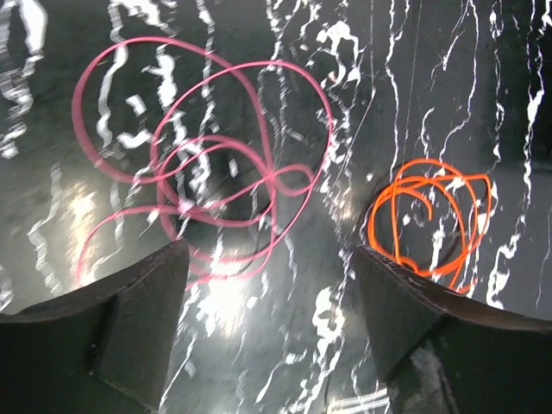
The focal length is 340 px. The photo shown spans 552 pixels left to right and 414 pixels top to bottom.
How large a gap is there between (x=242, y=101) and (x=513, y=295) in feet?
0.993

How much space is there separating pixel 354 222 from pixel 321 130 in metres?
0.072

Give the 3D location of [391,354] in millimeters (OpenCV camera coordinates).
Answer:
(36, 46, 106)

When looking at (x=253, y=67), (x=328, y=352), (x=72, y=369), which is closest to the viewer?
(x=72, y=369)

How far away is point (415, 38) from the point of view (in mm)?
246

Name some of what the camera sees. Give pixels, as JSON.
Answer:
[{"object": "orange cable", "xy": [431, 220]}, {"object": "pink cable", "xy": [199, 165]}]

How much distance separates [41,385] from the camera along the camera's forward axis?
0.189 feet

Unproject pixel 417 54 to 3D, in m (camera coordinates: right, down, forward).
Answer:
(0.104, -0.116, 0.248)

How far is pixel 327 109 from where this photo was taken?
0.234 meters

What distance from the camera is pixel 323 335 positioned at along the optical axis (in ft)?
0.854

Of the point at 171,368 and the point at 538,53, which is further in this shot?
the point at 538,53

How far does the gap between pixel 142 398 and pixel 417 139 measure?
0.804 ft

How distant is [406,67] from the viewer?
24.7 cm

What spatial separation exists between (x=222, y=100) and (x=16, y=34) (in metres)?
0.113

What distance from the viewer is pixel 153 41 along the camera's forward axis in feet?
0.650

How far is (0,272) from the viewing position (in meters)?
0.193

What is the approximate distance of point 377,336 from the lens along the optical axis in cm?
11.9

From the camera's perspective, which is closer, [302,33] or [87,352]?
[87,352]
